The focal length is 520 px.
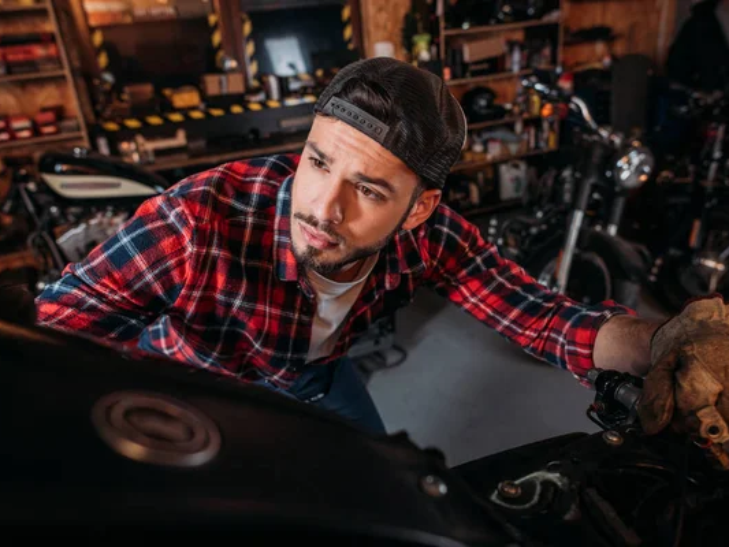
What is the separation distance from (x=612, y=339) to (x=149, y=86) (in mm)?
3544

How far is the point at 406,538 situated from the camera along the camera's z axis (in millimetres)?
397

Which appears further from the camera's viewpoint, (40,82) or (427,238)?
(40,82)

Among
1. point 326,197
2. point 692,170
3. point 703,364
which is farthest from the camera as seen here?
point 692,170

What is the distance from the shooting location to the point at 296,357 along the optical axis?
1245 millimetres

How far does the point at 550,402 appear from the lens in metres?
2.30

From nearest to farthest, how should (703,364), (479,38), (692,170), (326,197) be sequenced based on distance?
(703,364), (326,197), (692,170), (479,38)

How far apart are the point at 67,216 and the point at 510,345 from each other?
244cm

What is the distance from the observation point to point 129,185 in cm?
249

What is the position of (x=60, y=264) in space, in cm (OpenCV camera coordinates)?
(-162, -5, 273)

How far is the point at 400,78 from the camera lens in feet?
3.16

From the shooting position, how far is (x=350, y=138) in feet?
3.18

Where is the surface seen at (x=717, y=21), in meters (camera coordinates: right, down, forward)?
(2.38, -1.70, 3.52)

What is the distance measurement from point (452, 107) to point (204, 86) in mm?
3205

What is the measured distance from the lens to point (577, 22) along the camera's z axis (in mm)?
4921

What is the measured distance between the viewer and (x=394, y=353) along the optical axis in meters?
2.75

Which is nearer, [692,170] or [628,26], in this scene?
[692,170]

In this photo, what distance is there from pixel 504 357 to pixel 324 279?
1.72m

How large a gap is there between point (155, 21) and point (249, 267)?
3325 millimetres

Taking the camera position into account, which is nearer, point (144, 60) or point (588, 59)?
point (144, 60)

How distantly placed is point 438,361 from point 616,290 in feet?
3.02

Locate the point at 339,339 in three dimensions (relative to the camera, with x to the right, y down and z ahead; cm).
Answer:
(-6, 17, 135)

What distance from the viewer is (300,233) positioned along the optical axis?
1.06 metres
